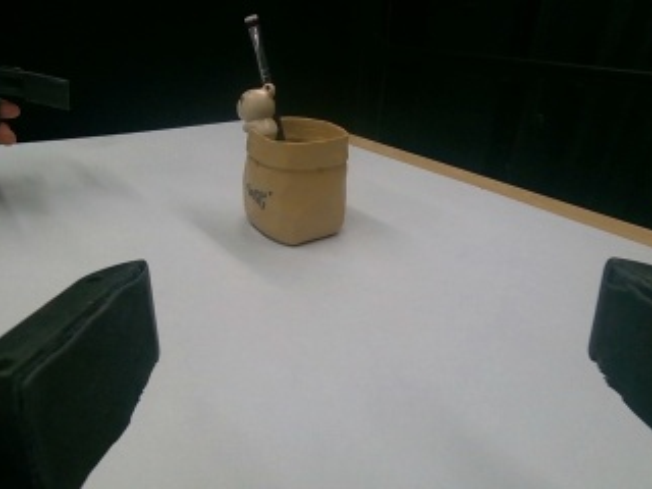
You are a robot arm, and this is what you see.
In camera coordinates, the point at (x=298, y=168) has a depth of 0.298 m.
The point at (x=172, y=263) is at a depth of 0.295 m.
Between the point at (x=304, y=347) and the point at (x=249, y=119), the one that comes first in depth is the point at (x=304, y=347).
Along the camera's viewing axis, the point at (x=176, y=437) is 0.174 m out.
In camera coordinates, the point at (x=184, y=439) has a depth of 0.173 m.
